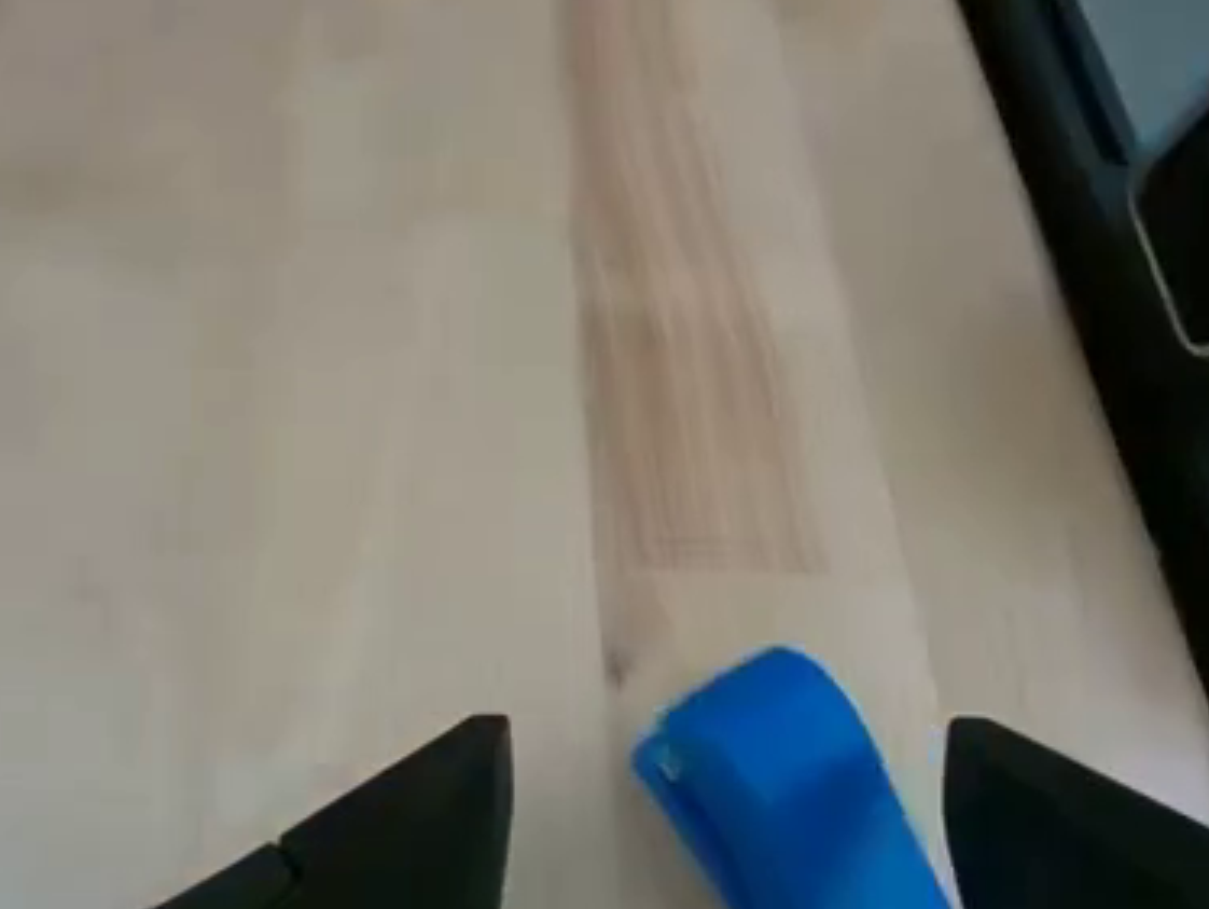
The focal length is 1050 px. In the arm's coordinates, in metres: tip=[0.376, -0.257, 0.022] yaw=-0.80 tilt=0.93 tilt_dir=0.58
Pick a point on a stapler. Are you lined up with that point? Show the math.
Stapler: pixel (790, 836)
Where the gripper would land, going straight down: (659, 839)
Gap right in the image ≈ 0.011 m
Gap up in the image ≈ -0.003 m
Image right, in the arm's axes = (cos(yaw), sin(yaw)) = (cos(-0.80), sin(-0.80)) = (0.697, -0.717)
Image up, in the arm's axes = (-sin(yaw), cos(yaw)) = (0.717, 0.697)
Move = gap right * image right + gap up * image up = 0.011 * (0.697, -0.717) + (-0.003) * (0.717, 0.697) = (0.006, -0.010) m
New position = tip + move = (0.376, -0.257) + (0.006, -0.010) = (0.382, -0.267) m
Length of the move = sqrt(0.006^2 + (-0.010)^2) = 0.012 m
Lined up (within 0.02 m)? 0.012 < 0.02, so yes
